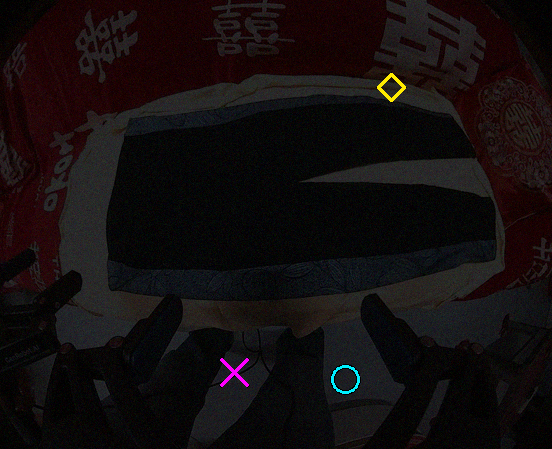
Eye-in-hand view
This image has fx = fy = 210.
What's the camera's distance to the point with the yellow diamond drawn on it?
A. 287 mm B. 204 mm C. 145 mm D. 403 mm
D
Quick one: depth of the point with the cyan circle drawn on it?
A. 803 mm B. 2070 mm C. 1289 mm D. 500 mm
A
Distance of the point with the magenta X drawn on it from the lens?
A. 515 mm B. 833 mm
B
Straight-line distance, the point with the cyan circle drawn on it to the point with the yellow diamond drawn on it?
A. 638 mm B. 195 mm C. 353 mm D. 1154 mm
D
